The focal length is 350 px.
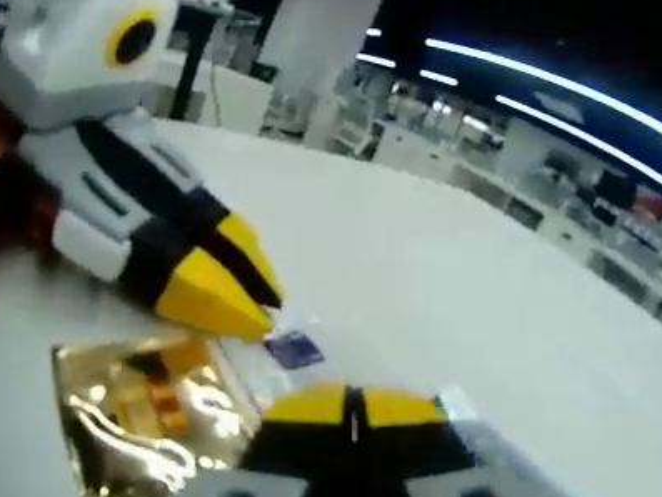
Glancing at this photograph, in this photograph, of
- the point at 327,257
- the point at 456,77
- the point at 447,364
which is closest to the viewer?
the point at 447,364

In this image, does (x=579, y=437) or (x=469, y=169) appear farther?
(x=469, y=169)

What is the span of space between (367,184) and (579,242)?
187.5 cm

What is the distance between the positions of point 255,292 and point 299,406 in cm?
6.8

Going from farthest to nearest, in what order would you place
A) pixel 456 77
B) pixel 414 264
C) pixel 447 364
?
pixel 456 77 → pixel 414 264 → pixel 447 364

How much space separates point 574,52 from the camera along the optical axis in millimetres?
2811

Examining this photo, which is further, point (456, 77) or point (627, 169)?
point (456, 77)

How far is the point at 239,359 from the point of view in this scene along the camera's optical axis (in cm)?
13.8

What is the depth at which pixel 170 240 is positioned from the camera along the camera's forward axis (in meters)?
0.128

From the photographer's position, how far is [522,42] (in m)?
3.376

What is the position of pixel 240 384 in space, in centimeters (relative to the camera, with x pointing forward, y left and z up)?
(12.6, 3.5, -5.3)

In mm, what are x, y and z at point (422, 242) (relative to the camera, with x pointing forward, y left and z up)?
(364, -97, 6)

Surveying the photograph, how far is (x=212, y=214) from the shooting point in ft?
0.522

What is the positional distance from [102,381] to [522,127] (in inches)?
215.53

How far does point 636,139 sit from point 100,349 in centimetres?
531.7

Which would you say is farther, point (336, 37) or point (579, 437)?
point (336, 37)

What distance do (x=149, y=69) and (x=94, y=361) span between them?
0.416ft

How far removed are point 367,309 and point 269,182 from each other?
0.643ft

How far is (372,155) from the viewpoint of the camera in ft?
10.499

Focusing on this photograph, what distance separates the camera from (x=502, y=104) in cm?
438.8

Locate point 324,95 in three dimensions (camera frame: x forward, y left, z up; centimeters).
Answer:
(354.0, 8.8, 164.3)

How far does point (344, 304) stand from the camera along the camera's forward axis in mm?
205

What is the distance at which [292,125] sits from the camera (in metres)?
3.884
